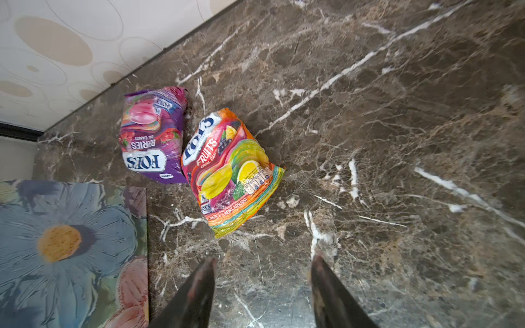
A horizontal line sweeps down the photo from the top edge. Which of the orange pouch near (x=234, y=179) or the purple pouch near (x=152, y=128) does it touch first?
The purple pouch
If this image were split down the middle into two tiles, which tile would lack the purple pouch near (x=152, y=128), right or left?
Right
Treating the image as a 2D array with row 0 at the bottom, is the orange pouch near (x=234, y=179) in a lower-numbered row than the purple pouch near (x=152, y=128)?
Yes
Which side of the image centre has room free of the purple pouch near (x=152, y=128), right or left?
Right
